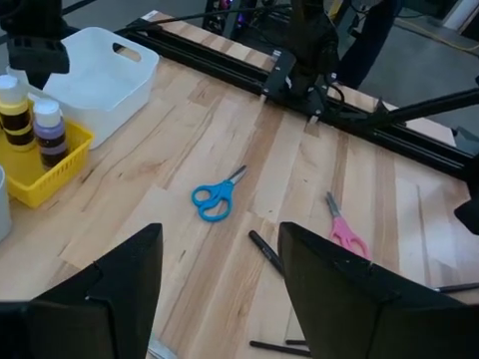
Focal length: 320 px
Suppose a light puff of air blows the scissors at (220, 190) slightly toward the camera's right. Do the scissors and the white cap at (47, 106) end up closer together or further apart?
further apart
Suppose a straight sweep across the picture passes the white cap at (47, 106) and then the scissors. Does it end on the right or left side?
right
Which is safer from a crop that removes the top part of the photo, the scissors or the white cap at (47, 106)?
the scissors
